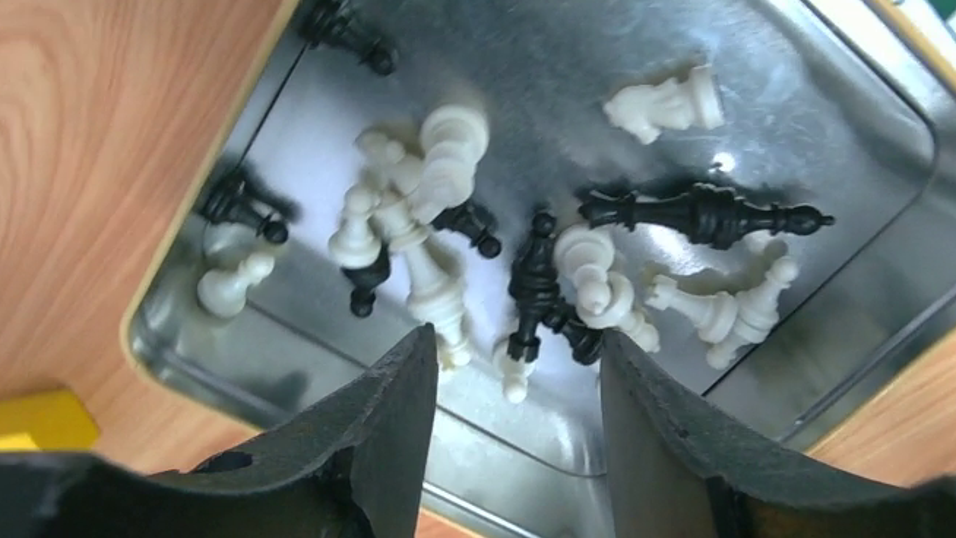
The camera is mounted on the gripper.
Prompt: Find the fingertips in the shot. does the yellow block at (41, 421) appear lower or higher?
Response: lower

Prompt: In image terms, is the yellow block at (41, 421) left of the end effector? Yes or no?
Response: yes

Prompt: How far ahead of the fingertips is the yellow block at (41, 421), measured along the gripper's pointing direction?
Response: 1.8 centimetres

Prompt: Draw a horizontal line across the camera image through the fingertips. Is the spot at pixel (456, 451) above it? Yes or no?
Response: no

